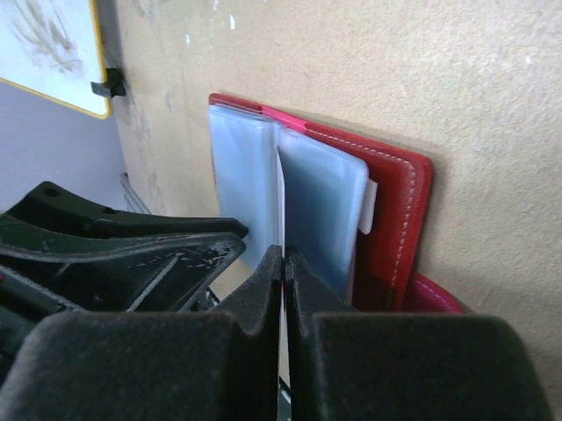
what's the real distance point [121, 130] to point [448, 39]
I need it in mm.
roughly 573 mm
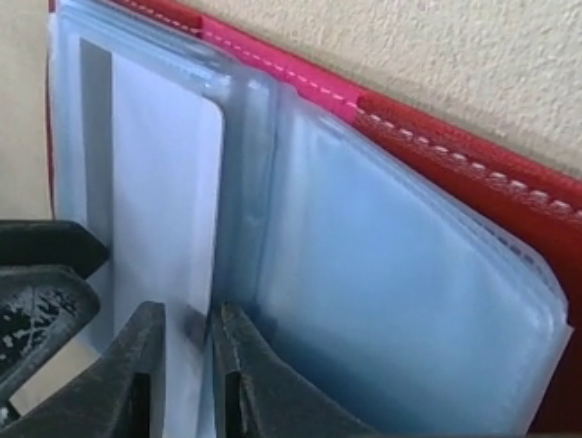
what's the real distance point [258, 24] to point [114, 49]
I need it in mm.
roughly 33 mm
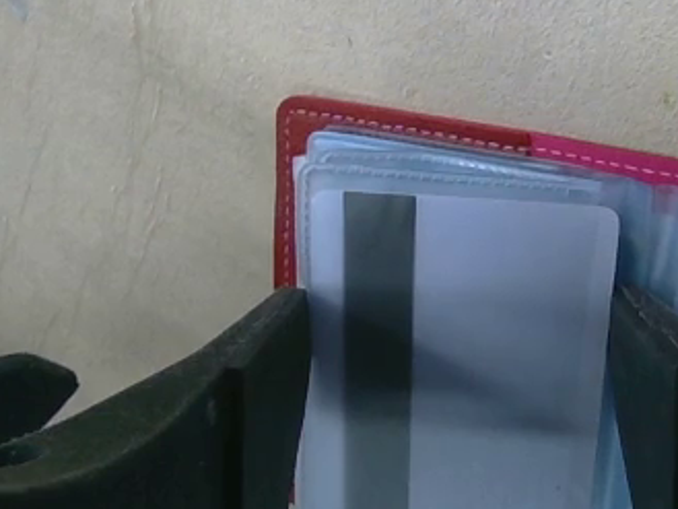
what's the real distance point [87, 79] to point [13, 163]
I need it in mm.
roughly 45 mm
